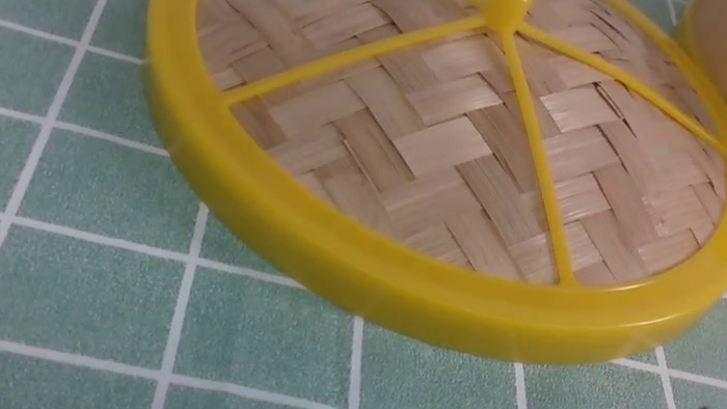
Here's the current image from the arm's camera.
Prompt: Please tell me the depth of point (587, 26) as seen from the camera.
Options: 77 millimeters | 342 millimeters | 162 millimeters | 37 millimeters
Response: 342 millimeters

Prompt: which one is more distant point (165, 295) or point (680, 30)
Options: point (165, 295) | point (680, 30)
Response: point (680, 30)

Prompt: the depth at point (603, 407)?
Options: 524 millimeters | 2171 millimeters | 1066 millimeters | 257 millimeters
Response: 257 millimeters

